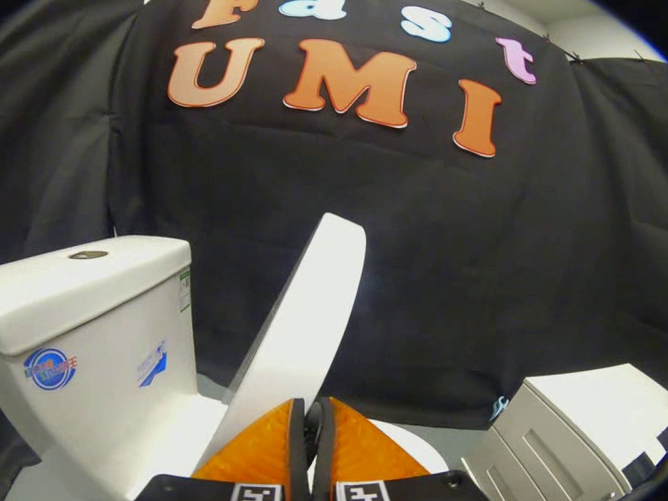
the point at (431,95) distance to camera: 35.5 in
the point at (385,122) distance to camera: 37.0 in
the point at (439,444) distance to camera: 35.2 in
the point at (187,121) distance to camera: 38.3 in
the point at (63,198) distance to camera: 29.9 in
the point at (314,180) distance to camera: 39.7 in
